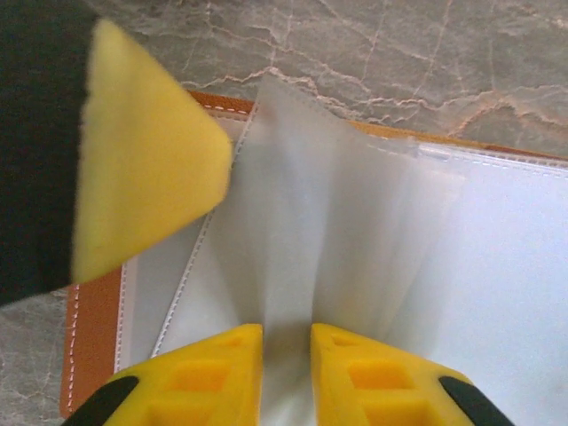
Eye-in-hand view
farthest of the surface at (131, 65) and the surface at (555, 142) ... The surface at (555, 142).
the surface at (145, 258) z-depth ... 101 millimeters.
Euclidean distance the surface at (131, 65) to the surface at (523, 77) ... 85 millimeters.
the surface at (256, 232) to the surface at (145, 258) dist ... 34 millimeters.
lens-to-surface at (444, 16) distance ... 81 millimeters.
camera depth of the surface at (246, 64) ... 89 millimeters.
